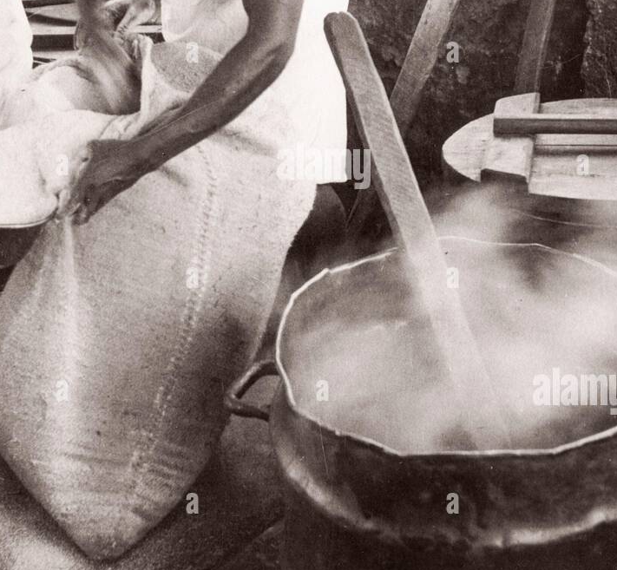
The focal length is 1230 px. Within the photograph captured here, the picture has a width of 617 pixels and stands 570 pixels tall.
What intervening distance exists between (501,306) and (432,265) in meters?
0.40

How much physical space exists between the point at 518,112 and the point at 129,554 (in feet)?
4.55

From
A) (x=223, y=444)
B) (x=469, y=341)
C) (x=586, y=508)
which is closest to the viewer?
(x=586, y=508)

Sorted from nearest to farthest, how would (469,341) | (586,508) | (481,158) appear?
(586,508) < (469,341) < (481,158)

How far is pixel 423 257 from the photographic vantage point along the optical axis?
2.24 metres

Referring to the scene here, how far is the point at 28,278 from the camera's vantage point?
2922 millimetres

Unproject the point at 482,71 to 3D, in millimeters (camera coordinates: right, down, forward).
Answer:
(532, -654, 3747)

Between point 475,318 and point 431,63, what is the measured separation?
102 centimetres

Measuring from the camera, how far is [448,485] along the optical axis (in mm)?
1926

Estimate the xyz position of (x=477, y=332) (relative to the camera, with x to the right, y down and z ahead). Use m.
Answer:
(0.36, 0.10, 2.63)

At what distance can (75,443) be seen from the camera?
2.88m

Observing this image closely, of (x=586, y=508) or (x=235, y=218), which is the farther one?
(x=235, y=218)

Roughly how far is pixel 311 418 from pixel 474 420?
0.41m

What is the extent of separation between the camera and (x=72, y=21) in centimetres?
392

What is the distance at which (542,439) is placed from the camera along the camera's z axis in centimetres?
247

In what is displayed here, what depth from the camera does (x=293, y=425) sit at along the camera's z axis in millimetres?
2167

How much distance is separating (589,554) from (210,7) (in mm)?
1746

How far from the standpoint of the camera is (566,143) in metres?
2.77

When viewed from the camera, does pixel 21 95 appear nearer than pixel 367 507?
No

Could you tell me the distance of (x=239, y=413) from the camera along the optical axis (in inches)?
93.9

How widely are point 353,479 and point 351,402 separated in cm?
55

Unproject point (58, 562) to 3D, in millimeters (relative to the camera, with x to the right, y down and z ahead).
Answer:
(-575, 638, 2898)

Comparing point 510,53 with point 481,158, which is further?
point 510,53
